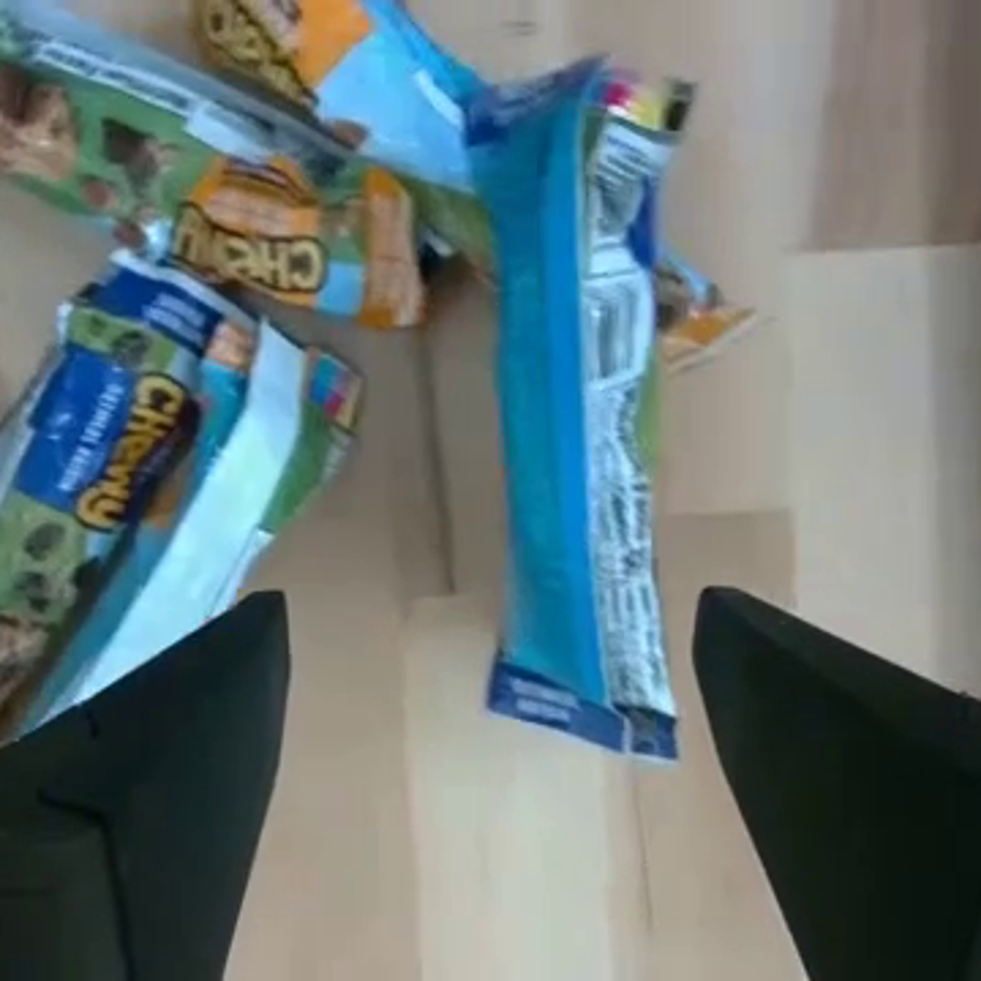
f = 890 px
In a mirrored copy of this image, which would be further right, the blue-and-white chewy bar at (94, 546) or the bright blue bar at (576, 410)?
the blue-and-white chewy bar
Starting your eye at the blue-and-white chewy bar at (94, 546) in the image and moving it to the bright blue bar at (576, 410), does your gaze move left or right?
right
